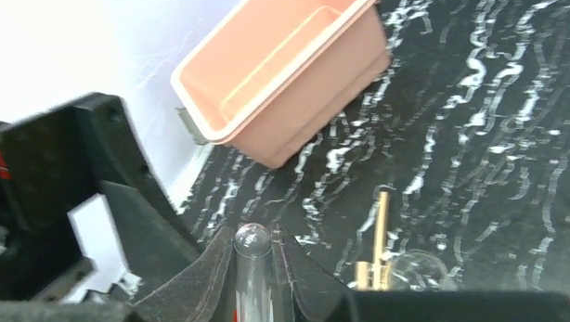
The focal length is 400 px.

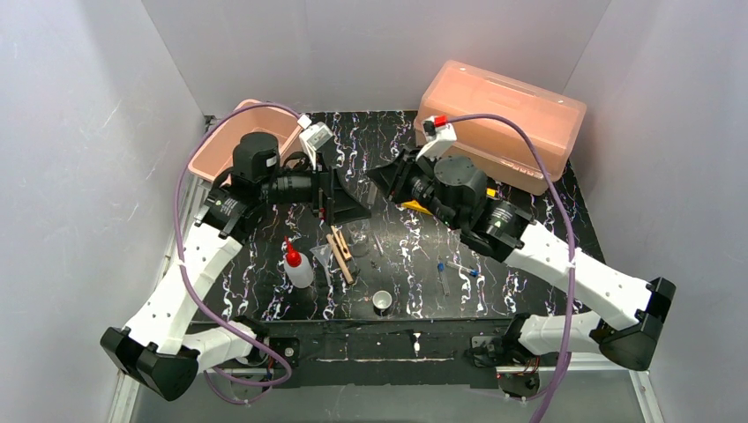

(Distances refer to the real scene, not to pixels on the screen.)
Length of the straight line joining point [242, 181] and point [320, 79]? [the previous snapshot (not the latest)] 21.9 centimetres
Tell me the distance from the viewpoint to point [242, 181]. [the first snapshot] 66.7 centimetres
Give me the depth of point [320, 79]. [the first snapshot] 54.9 centimetres
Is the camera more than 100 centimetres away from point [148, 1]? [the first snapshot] no
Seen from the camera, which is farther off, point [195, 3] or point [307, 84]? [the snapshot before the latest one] point [195, 3]
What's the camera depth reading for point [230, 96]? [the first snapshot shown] 71.2 centimetres
